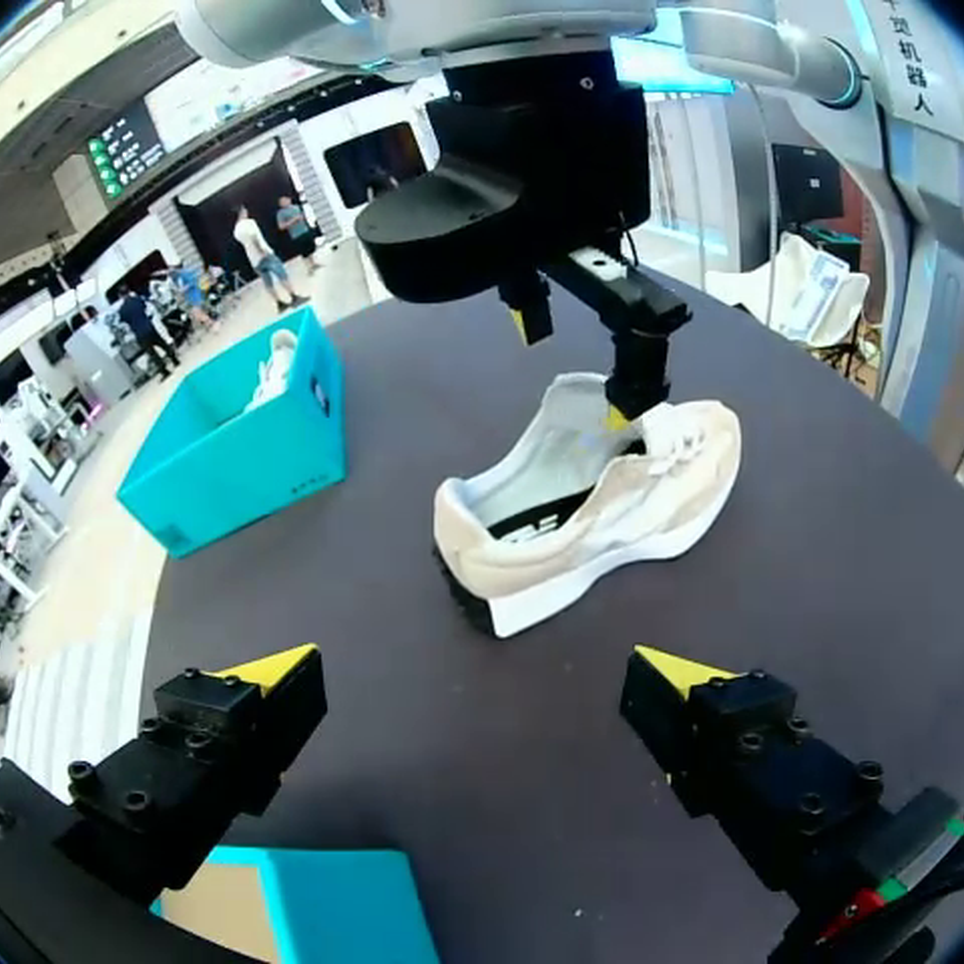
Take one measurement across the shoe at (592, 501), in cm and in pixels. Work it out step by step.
True size: about 13.7 cm
Edge pixels: (544, 401), (623, 566)
Size in the image = sqrt((623 - 544)^2 + (566 - 401)^2) = 183 px
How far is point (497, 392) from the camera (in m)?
0.542
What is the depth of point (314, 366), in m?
0.547
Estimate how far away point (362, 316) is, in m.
0.937
